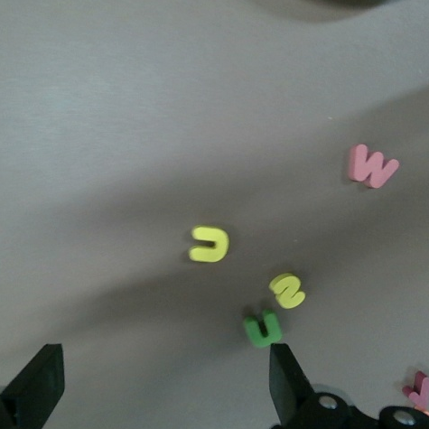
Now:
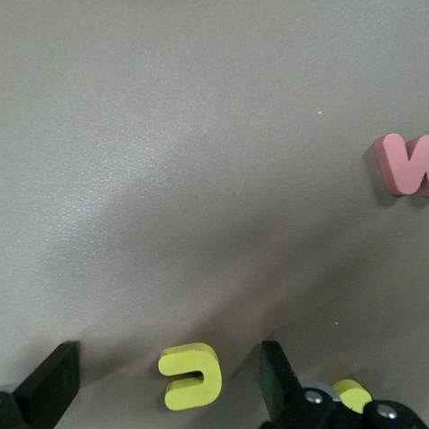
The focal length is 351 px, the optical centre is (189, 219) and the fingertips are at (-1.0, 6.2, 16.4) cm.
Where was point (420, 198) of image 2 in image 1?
[363, 186]
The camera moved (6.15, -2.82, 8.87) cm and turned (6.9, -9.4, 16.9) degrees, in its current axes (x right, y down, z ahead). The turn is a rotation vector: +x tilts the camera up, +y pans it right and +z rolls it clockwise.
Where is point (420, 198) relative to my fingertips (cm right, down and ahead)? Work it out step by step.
In image 1: (363, 186)
Lens distortion: small
Without the rotation = (363, 186) rotated by (-6.9, 9.4, -16.9) degrees = (425, 164)
Shift in y = 164 - 198 = -34 px
Pixels from centre = 164 - 219 = -55 px
Depth = (focal length * move down - pixels from centre * move ahead) / shift = (351 * (-2.82) - (-55) * 8.87) / (-34) = (-989.82 - (-487.85)) / (-34) = -501.97 / (-34) = 14.8 cm
Right of the camera = (x - centre x) * depth / focal length = (420 - 189) * 14.8 / 351 = 9.7 cm
Down from the camera = (y - centre y) * depth / focal length = (198 - 219) * 14.8 / 351 = -0.9 cm
Offset = (right, down, depth) - fingertips = (9.7, -0.9, 14.8) - (-1.0, 6.2, 16.4) = (10.7, -7.1, -1.6) cm
Is that point where the fingertips would close? no
